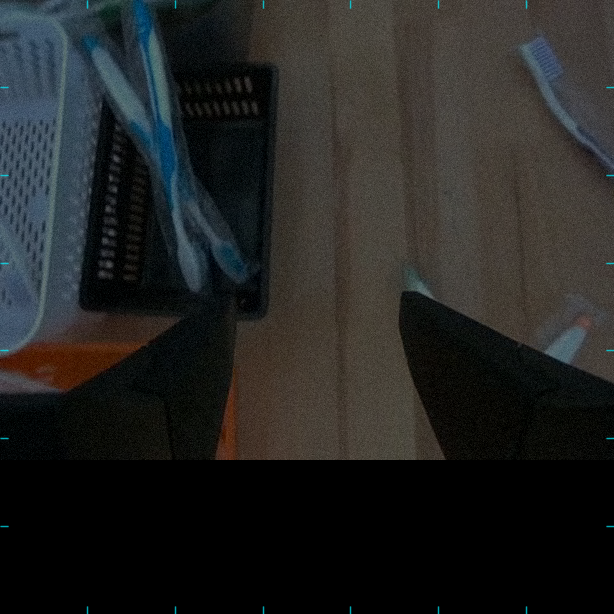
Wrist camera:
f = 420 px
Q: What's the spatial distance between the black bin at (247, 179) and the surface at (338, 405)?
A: 0.16 m
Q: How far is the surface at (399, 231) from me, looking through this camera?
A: 0.28 m
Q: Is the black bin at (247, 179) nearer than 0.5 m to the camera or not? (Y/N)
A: Y
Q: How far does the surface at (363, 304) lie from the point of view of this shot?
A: 0.27 m
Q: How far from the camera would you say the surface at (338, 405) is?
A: 0.26 m
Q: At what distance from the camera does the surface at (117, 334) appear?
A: 0.28 m
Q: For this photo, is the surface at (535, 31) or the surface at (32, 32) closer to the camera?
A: the surface at (32, 32)
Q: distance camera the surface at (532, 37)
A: 0.30 m
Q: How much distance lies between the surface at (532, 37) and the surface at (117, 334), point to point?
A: 0.36 m
